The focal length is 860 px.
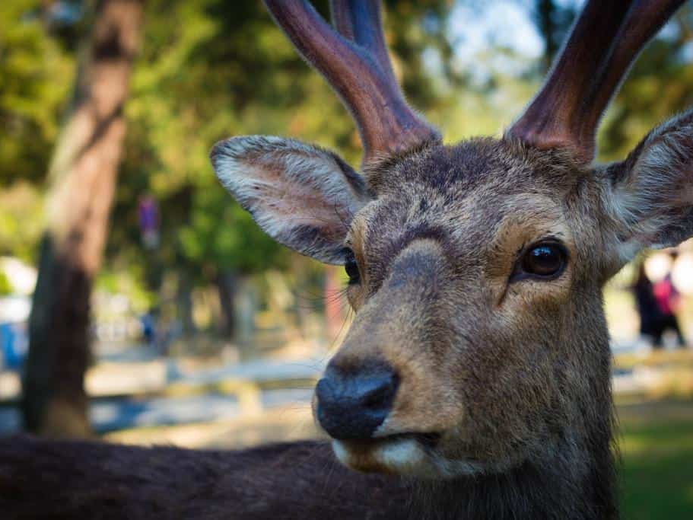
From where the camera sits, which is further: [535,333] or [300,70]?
[300,70]

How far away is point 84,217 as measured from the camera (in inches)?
425

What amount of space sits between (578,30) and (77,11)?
28.2 metres

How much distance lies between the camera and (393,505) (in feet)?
11.2

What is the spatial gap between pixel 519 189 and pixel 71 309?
8.25 m

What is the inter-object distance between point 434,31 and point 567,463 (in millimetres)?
19256

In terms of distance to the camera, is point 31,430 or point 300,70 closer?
point 31,430

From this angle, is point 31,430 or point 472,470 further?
point 31,430

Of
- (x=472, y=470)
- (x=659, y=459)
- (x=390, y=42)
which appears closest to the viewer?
(x=472, y=470)

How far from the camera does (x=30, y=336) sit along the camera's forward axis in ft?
34.1

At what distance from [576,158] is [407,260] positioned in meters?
0.93

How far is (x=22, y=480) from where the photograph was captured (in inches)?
147

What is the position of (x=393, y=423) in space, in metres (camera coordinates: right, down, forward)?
(0.14, 0.49, 2.57)

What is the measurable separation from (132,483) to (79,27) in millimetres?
25199

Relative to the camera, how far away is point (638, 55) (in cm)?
359

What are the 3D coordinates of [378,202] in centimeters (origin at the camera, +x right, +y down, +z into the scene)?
(13, -23, 345)

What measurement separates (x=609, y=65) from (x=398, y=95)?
0.90m

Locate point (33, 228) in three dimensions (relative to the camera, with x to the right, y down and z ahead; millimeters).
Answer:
(-11712, -1197, 32069)

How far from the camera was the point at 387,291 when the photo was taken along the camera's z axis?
9.89 feet

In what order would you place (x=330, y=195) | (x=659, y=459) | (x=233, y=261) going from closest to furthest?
(x=330, y=195) → (x=659, y=459) → (x=233, y=261)

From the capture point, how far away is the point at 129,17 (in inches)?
457

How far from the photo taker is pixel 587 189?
11.6 feet

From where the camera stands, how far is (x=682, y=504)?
7.62 m
